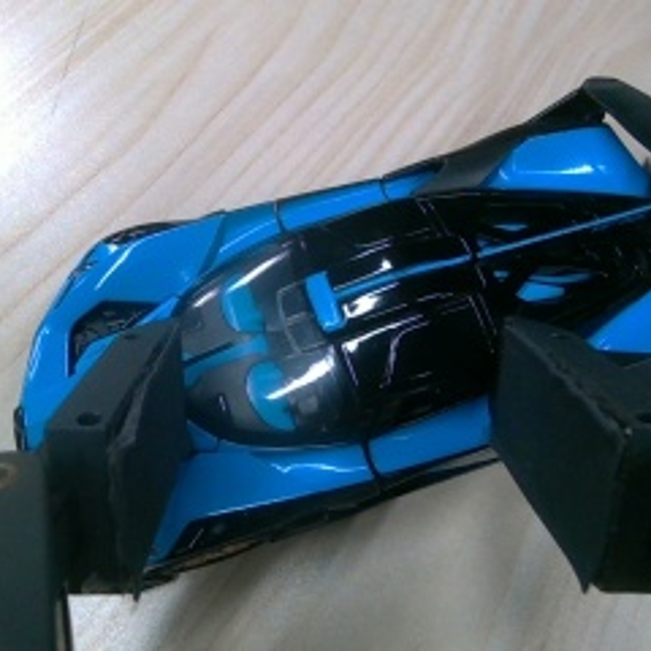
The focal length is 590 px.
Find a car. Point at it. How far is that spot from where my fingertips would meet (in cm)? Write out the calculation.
Where the fingertips would meet: at (335, 364), depth ~ 11.4 cm
Car: at (334, 294), depth ~ 9.2 cm
Ahead = object depth - fingertip depth = 9.2 - 11.4 = -2.2 cm
Right of the fingertips ~ -0.2 cm
Down from the fingertips ~ -1.2 cm
Distance = sqrt(ahead**2 + right**2 + down**2) = sqrt((-2.2)**2 + (-0.2)**2 + (-1.2)**2) = 2.5 cm
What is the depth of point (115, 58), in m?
0.181
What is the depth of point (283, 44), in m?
0.183
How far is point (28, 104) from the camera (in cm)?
17.3
